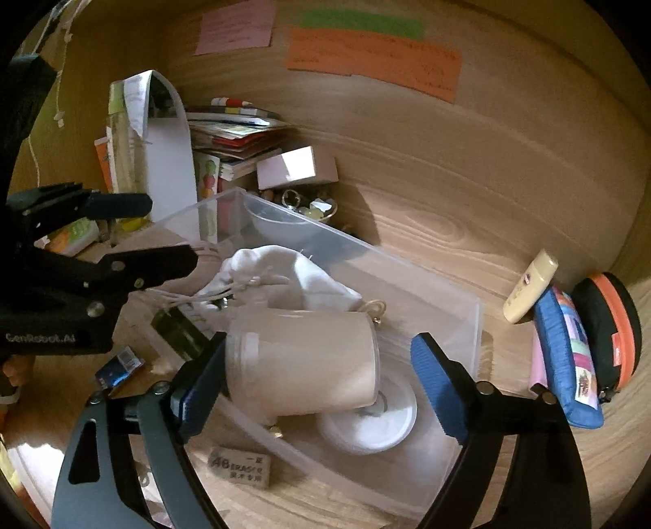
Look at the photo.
Q1. Between the spot at pixel <537, 252> and the jar seen at <309, 363>, which is nearer the lens? Tell me briefly.
A1. the jar seen at <309, 363>

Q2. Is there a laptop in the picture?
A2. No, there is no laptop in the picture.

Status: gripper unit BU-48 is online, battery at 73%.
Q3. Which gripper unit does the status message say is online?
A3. BU-48

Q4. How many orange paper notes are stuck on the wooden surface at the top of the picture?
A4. There is one orange note.

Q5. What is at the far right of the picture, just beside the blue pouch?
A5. It is a black case with an orange stripe.

